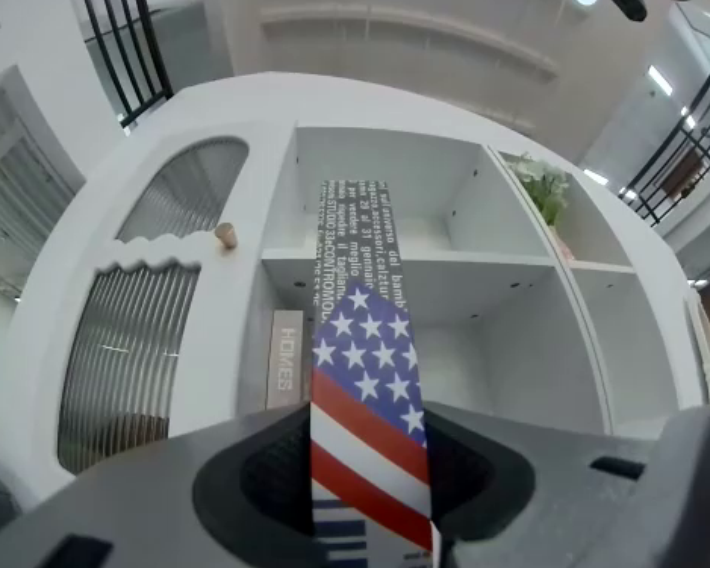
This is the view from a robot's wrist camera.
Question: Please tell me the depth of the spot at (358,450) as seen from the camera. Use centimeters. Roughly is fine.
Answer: The camera sees the spot at (358,450) at a depth of 8 cm.

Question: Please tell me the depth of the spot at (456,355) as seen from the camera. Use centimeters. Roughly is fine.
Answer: The camera sees the spot at (456,355) at a depth of 43 cm.

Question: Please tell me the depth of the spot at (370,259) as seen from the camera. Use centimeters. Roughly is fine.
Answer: The camera sees the spot at (370,259) at a depth of 11 cm.

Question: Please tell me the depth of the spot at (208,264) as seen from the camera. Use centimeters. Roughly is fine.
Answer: The camera sees the spot at (208,264) at a depth of 21 cm.

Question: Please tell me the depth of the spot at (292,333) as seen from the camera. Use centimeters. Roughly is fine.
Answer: The camera sees the spot at (292,333) at a depth of 26 cm.

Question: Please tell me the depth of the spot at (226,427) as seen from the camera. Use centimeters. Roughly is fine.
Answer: The camera sees the spot at (226,427) at a depth of 7 cm.

